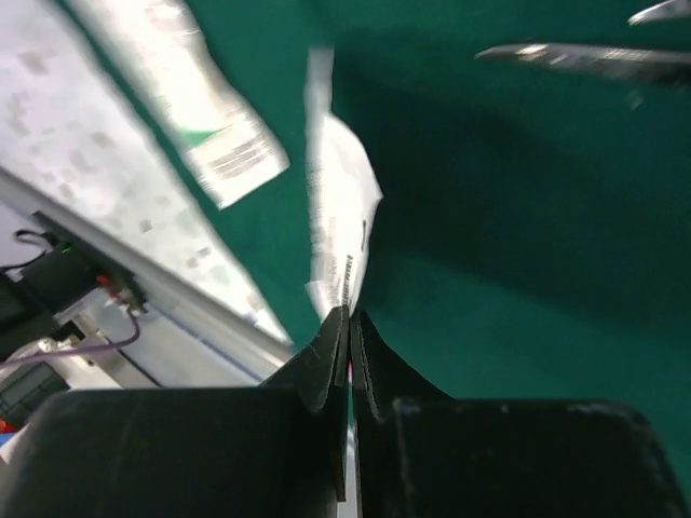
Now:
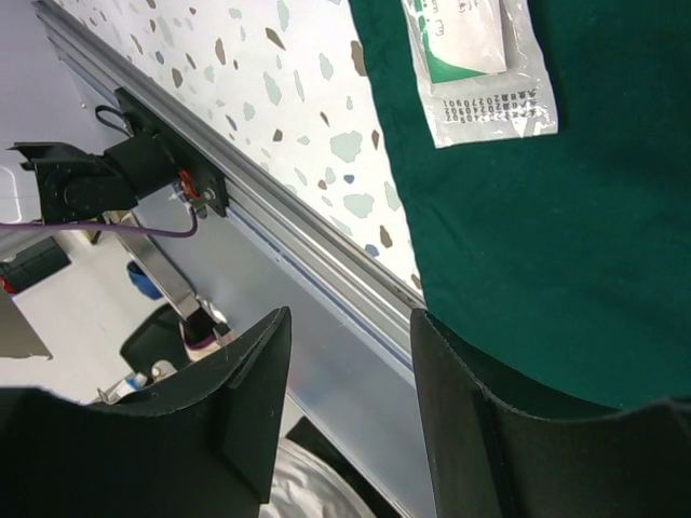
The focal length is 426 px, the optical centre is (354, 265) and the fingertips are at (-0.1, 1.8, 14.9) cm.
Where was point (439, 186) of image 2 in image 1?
[256, 241]
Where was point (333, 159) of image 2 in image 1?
[184, 238]
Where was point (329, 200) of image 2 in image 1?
[203, 276]
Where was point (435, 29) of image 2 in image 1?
[171, 105]
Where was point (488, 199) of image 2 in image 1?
[289, 243]
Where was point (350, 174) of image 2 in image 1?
[202, 248]
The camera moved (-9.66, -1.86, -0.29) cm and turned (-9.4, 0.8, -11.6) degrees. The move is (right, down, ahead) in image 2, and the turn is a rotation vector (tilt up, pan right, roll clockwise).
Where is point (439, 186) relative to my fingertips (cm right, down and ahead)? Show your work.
Match in image 1: (256, 241)
Lens distortion: small
With the camera's turn undone = (256, 241) rotated by (9.4, -0.8, 11.6) degrees = (261, 149)
Shift in x = 261 - 439 = -178 px
Pixels from centre = 261 - 354 = -93 px
Depth = (focal length × move right - pixels from centre × move ahead) / shift = (426 × (-9.66) - (-93) × (-0.29)) / (-178) = (-4115.16 - 26.97) / (-178) = -4142.13 / (-178) = 23.3 cm
Right of the camera = (x - centre x) × depth / focal length = (439 - 354) × 23.3 / 426 = 4.6 cm
Down from the camera = (y - centre y) × depth / focal length = (186 - 265) × 23.3 / 426 = -4.3 cm
Offset = (right, down, depth) - fingertips = (4.6, -4.3, 23.3) - (-0.1, 1.8, 14.9) = (4.7, -6.1, 8.4) cm
Between the fingers? no
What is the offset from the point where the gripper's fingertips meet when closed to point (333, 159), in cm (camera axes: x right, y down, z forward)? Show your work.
Match in image 1: (184, 238)
Lens distortion: small
With the camera's turn undone = (184, 238) rotated by (9.4, -0.8, 11.6) degrees = (188, 131)
Shift in x = 188 - 333 = -145 px
Pixels from centre = 188 - 354 = -166 px
Depth = (focal length × move right - pixels from centre × move ahead) / shift = (426 × (-9.66) - (-166) × (-0.29)) / (-145) = (-4115.16 - 48.14) / (-145) = -4163.3 / (-145) = 28.7 cm
Right of the camera = (x - centre x) × depth / focal length = (333 - 354) × 28.7 / 426 = -1.4 cm
Down from the camera = (y - centre y) × depth / focal length = (159 - 265) × 28.7 / 426 = -7.1 cm
Offset = (right, down, depth) - fingertips = (-1.4, -7.1, 28.7) - (-0.1, 1.8, 14.9) = (-1.3, -8.9, 13.8) cm
Between the fingers? no
